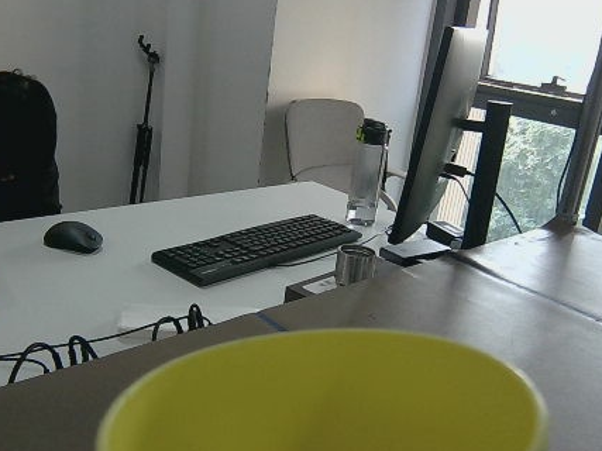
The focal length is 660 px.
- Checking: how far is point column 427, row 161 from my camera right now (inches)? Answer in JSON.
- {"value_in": 38.3}
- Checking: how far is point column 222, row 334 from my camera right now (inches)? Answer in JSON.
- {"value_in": 28.6}
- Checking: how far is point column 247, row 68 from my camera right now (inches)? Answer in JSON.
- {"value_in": 91.5}
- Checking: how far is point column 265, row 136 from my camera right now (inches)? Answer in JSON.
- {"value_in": 92.2}
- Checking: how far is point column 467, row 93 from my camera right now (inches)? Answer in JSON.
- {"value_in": 43.8}
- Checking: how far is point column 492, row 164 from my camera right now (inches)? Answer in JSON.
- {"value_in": 44.5}
